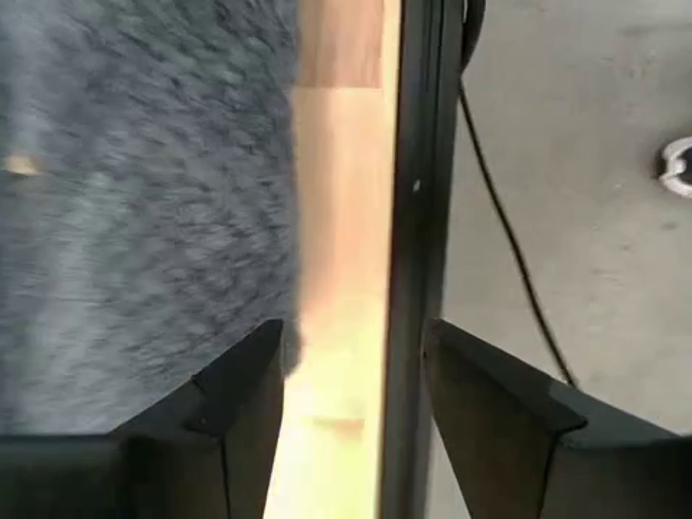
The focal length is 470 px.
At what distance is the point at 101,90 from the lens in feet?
0.524

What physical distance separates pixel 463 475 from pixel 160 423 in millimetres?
56

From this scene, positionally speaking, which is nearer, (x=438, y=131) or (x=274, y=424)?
(x=274, y=424)

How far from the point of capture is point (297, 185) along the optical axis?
6.81 inches

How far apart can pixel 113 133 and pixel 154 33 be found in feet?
0.123

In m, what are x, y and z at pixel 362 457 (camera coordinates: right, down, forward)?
(0.007, 0.083, 0.196)

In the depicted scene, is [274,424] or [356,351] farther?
[356,351]

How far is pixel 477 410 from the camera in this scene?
80mm

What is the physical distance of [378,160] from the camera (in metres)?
0.171

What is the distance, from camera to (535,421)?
64 millimetres

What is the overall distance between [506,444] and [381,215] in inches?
4.44

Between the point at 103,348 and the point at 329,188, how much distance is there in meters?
0.110

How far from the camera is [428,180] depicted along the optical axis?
172mm

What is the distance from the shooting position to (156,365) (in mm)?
184

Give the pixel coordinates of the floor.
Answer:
(637, 216)

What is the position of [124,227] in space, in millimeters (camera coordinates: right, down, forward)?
(-84, -12, 171)

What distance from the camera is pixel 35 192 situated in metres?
0.168
